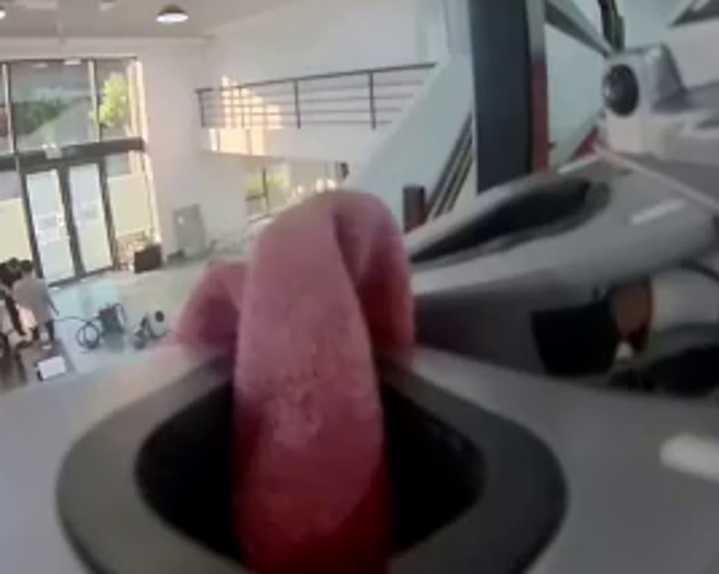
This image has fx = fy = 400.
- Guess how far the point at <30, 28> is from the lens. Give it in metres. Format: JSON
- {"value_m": 4.1}
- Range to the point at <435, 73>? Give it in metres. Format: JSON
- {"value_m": 3.3}
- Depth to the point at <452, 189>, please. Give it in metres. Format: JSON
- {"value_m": 3.5}
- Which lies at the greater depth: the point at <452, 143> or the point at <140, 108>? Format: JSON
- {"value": "point at <140, 108>"}
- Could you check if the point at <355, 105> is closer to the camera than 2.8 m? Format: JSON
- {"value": false}
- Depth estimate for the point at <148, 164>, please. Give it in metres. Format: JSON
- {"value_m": 6.7}
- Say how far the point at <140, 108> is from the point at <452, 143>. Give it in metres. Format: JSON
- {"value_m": 5.9}
